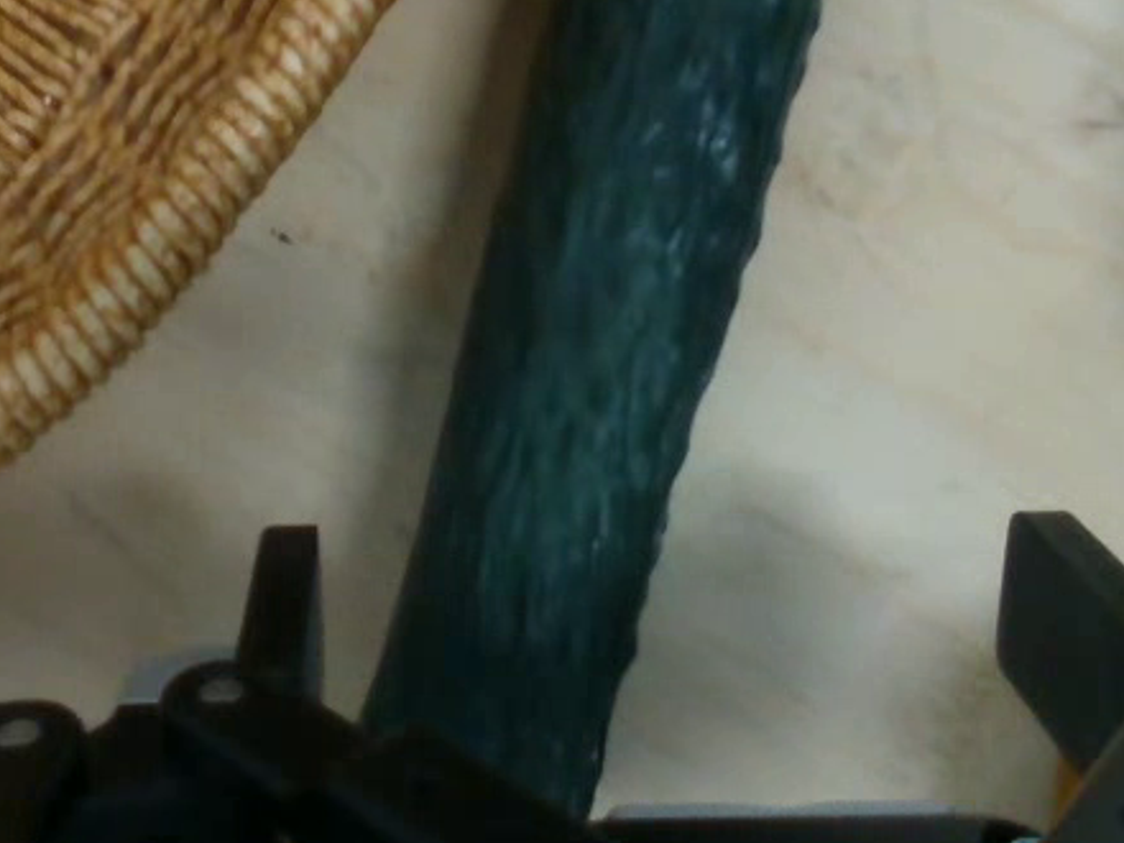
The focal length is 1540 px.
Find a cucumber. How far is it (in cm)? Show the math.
Pixel: (668, 77)
Endpoints: (492, 236), (734, 299)
Span in pixels = √((734 - 492)² + (299 - 236)²) = 250 px
True span ≈ 3.5 cm
Depth = focal length · true span / span in pixels = 1540 · 3.5 / 250 = 21.6 cm
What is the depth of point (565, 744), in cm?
20.3
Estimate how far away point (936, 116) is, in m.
0.25
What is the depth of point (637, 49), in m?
0.21
